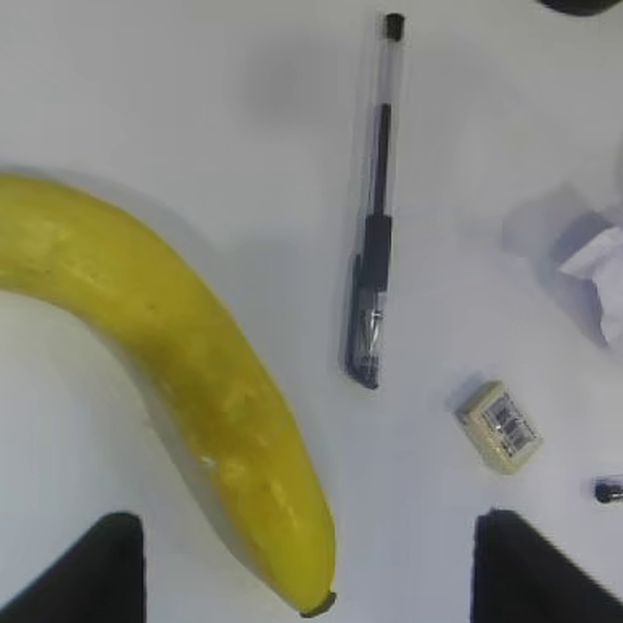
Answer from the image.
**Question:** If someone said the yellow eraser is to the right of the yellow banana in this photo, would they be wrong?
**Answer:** no

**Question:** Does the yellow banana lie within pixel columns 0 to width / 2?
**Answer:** yes

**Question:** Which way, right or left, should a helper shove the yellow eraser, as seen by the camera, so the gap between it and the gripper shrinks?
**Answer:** left

